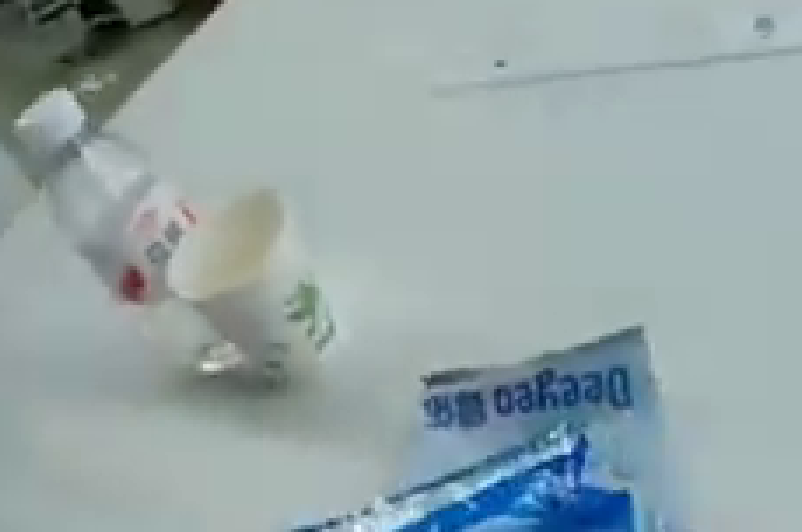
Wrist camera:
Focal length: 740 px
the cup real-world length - 9 cm
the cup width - 5 cm
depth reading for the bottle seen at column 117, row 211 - 36 cm
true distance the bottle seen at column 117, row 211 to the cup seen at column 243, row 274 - 7 cm
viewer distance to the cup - 34 cm
